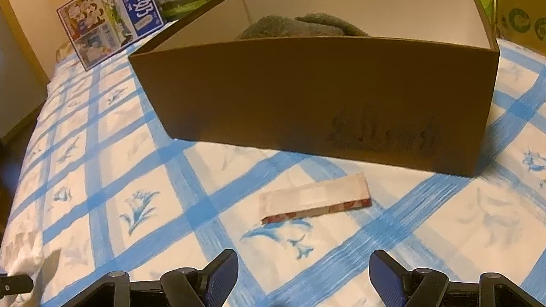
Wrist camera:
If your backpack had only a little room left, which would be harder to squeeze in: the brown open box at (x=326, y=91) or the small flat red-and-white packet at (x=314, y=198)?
the brown open box
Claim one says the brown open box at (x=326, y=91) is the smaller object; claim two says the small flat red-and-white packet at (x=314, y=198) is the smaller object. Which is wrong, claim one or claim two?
claim one
